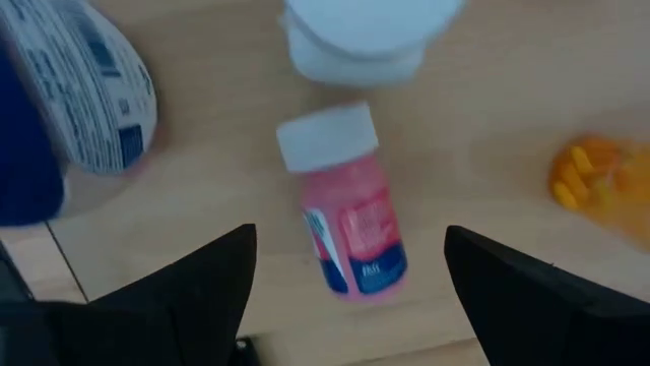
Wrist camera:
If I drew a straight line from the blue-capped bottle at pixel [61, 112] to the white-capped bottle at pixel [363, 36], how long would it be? 0.079 m
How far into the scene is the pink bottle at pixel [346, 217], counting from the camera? 0.126 m
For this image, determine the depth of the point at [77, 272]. 0.170 m
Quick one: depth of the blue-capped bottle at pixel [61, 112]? 0.084 m
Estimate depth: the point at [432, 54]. 0.141 m
